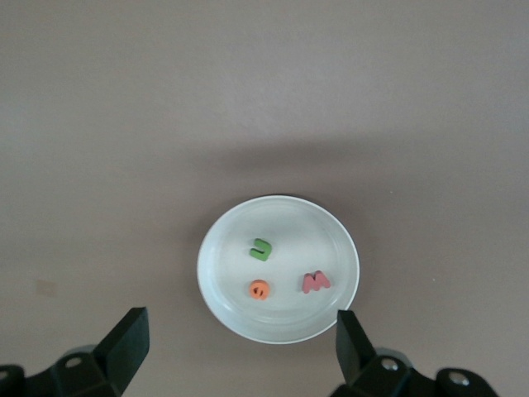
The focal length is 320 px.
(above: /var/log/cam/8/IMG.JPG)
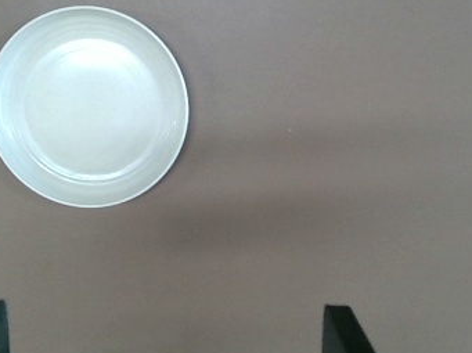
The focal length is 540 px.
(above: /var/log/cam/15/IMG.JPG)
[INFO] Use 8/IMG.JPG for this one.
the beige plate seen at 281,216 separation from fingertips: 24.0 centimetres
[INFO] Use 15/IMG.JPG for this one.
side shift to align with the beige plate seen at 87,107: left: 10.5 centimetres
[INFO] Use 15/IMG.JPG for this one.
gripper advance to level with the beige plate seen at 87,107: 38.7 centimetres
